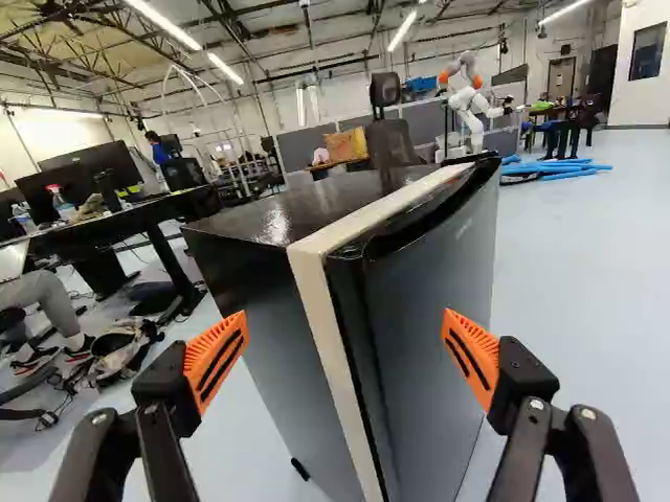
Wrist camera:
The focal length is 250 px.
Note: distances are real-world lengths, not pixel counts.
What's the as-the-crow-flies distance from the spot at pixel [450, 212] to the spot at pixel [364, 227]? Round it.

14 cm

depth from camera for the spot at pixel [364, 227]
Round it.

25 cm

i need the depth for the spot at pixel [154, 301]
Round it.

206 cm

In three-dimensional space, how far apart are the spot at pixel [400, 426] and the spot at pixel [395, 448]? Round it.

3 cm

